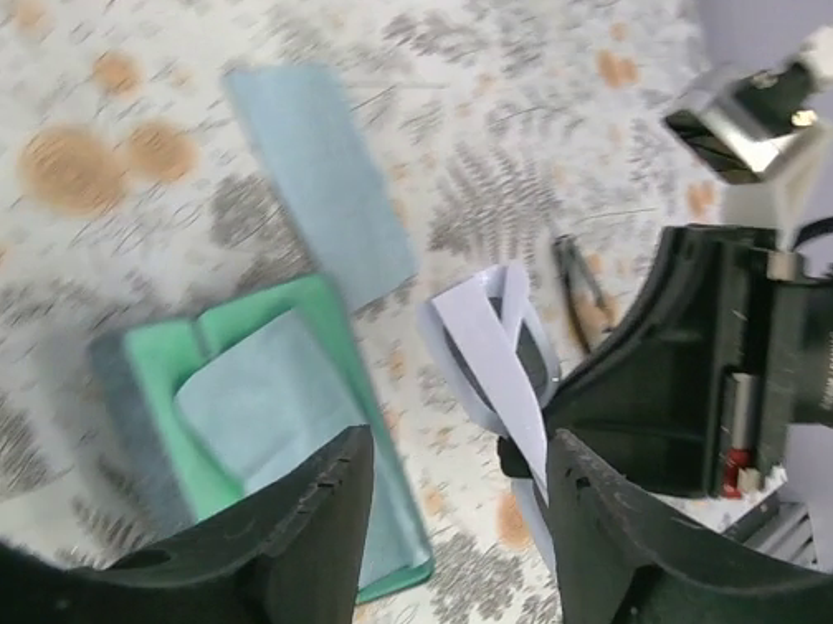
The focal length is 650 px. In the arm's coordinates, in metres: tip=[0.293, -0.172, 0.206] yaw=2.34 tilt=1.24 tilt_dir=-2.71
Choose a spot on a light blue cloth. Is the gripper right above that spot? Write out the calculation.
Light blue cloth: at (295, 114)
Where the gripper would land: (197, 465)
Offset right in the image ≈ 0.048 m
Offset up in the image ≈ 0.197 m
Image right, in the arm's axes = (cos(yaw), sin(yaw)) = (cos(2.34), sin(2.34)) = (-0.696, 0.718)
Image up, in the arm's axes = (-sin(yaw), cos(yaw)) = (-0.718, -0.696)
Move = offset right × image right + offset up × image up = 0.048 × (-0.696, 0.718) + 0.197 × (-0.718, -0.696) = (-0.175, -0.103) m
New position = tip + move = (0.293, -0.172) + (-0.175, -0.103) = (0.118, -0.275) m
Length of the move = √((-0.175)² + (-0.103)²) = 0.203 m
Lined up (within 0.02 m)? 0.203 ≥ 0.02, so no
